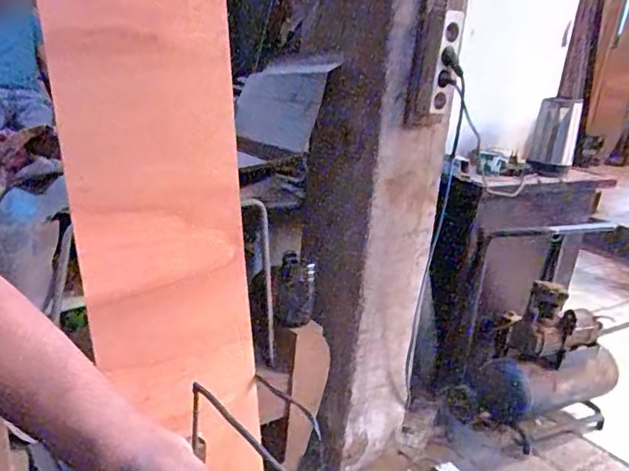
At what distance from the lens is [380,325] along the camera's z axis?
4.687 feet

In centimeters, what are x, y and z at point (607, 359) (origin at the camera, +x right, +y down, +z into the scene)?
(97.9, 41.7, 188.6)

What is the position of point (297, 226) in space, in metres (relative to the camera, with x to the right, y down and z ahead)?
(-0.043, -0.022, 1.386)

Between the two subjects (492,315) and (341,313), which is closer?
(341,313)

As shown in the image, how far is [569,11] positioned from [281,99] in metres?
1.263

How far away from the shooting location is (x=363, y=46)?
1.212 metres

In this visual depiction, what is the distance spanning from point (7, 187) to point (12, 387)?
95.6 centimetres

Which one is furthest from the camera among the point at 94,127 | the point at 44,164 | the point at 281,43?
the point at 281,43

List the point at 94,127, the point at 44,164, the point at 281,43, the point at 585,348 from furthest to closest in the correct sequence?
1. the point at 585,348
2. the point at 281,43
3. the point at 44,164
4. the point at 94,127

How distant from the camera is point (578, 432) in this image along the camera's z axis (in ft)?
5.891

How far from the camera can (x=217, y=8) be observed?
1.026 meters

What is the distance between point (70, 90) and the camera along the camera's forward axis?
95.7 centimetres

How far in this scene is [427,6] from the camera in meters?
1.390

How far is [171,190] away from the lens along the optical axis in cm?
106.8

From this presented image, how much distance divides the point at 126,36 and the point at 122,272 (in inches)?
17.26

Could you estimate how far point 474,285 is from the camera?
187.7cm

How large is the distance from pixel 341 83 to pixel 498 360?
104.2 cm

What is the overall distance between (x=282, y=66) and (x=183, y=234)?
21.92 inches

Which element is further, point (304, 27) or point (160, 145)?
point (304, 27)

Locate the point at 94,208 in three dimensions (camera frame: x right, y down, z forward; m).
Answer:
(-0.418, -0.052, 1.041)

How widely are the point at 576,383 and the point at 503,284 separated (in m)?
0.378

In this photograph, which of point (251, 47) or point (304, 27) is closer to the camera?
point (304, 27)

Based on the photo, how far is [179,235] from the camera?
1.076 m
